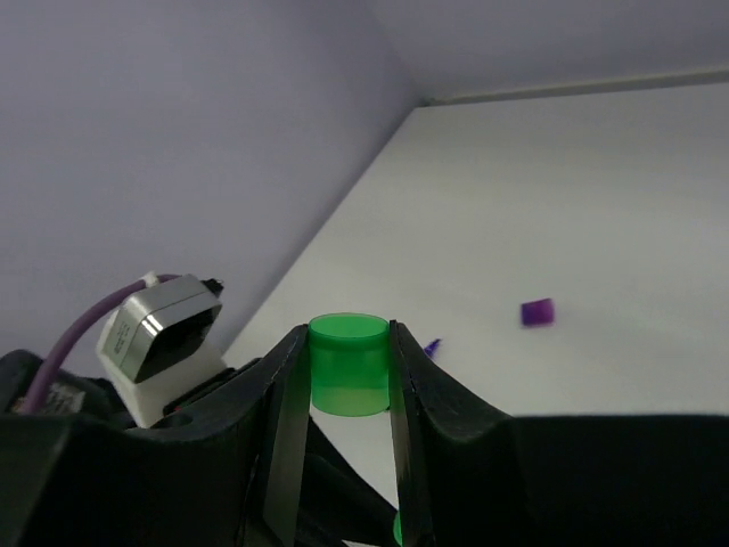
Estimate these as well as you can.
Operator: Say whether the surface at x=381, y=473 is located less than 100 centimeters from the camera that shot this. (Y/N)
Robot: Y.
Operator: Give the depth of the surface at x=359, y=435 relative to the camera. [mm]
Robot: Roughly 512 millimeters.
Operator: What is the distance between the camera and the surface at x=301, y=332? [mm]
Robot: Roughly 134 millimeters.
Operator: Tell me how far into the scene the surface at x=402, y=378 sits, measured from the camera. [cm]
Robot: Roughly 10 centimeters.
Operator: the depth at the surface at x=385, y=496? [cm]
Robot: Roughly 45 centimeters.
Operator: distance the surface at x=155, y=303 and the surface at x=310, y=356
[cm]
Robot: Roughly 11 centimeters.
